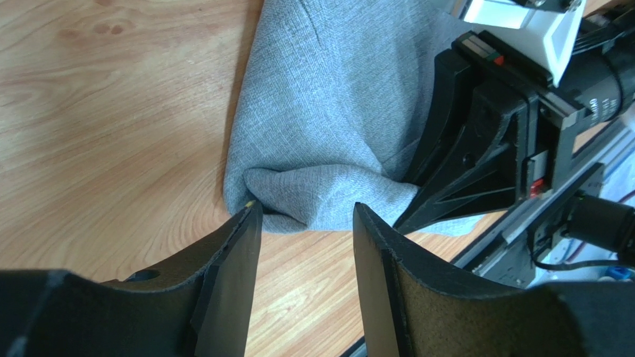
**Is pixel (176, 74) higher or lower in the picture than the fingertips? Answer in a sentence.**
Pixel (176, 74) is higher in the picture.

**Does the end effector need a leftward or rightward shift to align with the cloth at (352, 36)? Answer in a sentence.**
The lateral correction needed for the cloth at (352, 36) is to the right.

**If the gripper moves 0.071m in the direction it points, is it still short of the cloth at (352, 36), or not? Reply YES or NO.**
YES

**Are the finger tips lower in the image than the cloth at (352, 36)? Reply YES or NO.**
YES.

